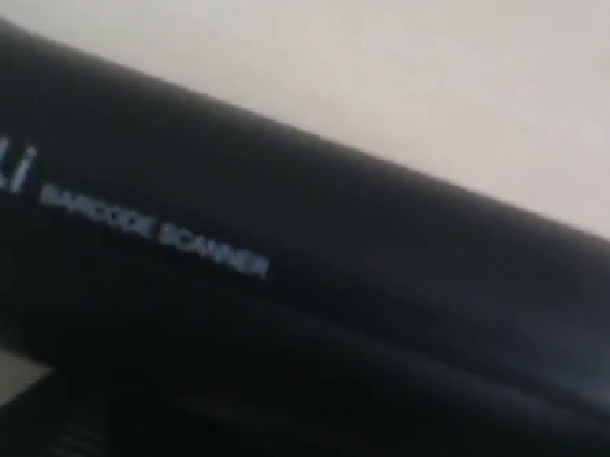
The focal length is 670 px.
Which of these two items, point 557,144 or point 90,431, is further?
point 557,144

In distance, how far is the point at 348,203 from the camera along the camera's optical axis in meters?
0.080

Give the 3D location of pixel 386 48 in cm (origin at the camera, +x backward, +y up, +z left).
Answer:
(-13.8, 3.8, -1.7)

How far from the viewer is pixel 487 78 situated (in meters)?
0.137

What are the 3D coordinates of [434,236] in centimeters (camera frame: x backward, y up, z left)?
(-8.1, -0.1, -1.6)

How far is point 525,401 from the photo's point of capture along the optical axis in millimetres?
78

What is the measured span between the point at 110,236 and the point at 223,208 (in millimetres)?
13

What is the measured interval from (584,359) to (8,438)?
0.217ft

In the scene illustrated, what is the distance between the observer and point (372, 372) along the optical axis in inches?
3.09

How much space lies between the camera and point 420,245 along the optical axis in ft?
0.261

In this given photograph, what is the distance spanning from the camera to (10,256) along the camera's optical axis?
0.077 m

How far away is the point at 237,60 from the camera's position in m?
0.138

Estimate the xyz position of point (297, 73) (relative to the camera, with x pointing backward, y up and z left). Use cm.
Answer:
(-13.7, 3.2, 0.2)

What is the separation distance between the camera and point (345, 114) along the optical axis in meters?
0.137

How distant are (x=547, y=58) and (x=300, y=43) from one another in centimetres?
5.2

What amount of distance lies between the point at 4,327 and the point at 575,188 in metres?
0.105

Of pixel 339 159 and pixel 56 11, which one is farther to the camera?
pixel 56 11

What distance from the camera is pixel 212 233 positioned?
7.7cm

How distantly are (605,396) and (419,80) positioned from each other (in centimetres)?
7.8

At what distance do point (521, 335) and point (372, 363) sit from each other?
0.017m
